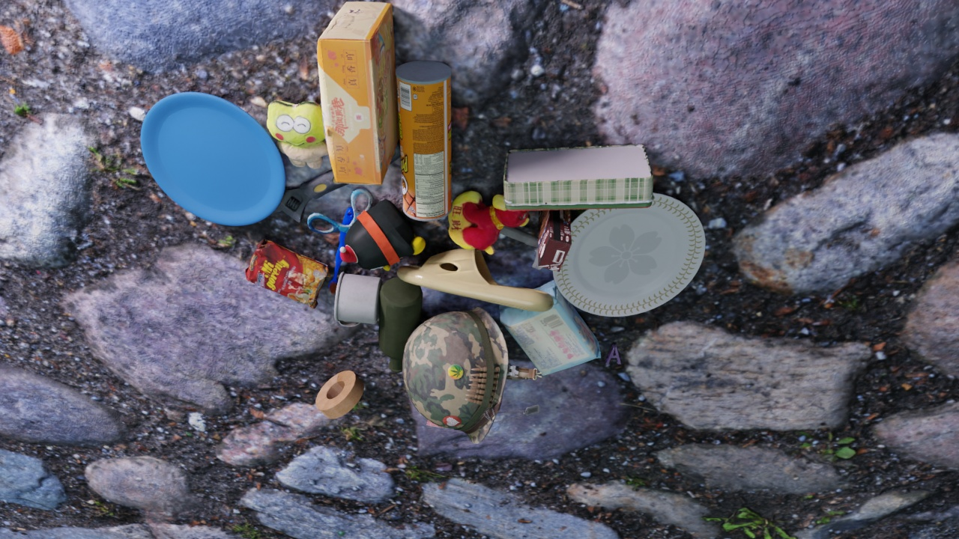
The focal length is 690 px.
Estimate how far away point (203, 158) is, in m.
1.033
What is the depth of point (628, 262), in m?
1.083
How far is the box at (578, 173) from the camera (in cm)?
97.0
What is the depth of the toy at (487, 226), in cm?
103.6
